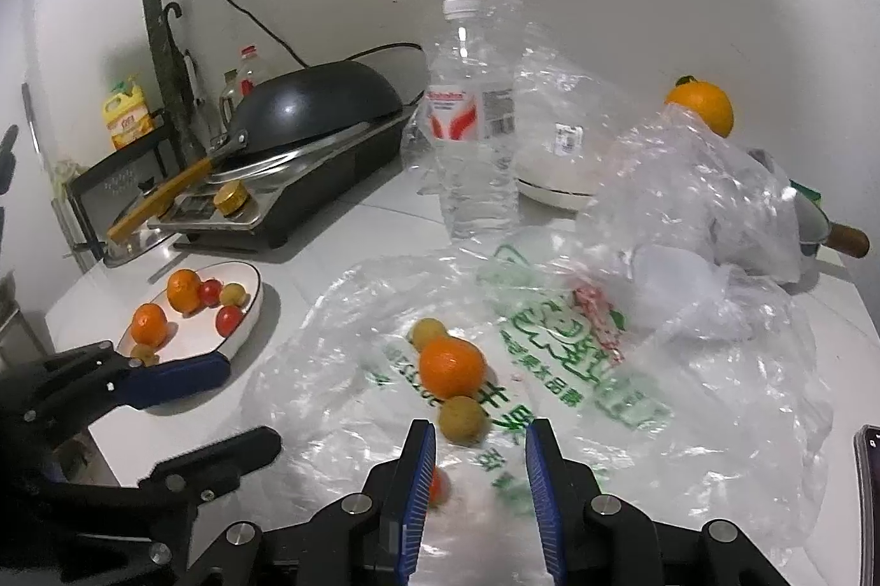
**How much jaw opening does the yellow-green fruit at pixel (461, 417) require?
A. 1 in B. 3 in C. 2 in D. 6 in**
A.

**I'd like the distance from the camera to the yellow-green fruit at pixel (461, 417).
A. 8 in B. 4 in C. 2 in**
A.

